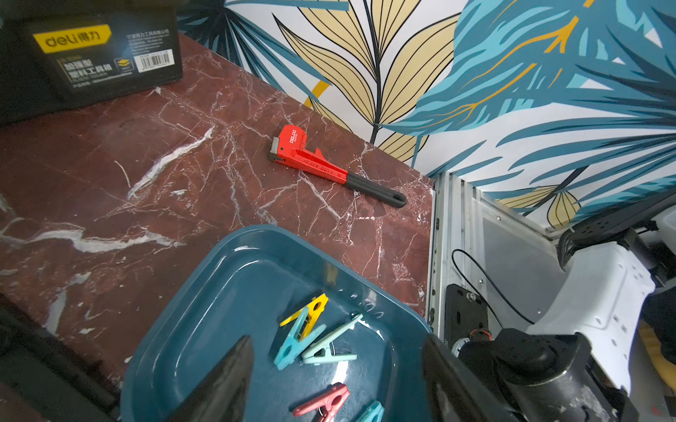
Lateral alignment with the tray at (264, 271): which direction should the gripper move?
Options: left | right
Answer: left
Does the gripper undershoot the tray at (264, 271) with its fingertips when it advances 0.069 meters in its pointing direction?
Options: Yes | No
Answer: Yes
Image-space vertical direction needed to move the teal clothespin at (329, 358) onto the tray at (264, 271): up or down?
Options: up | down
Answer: up
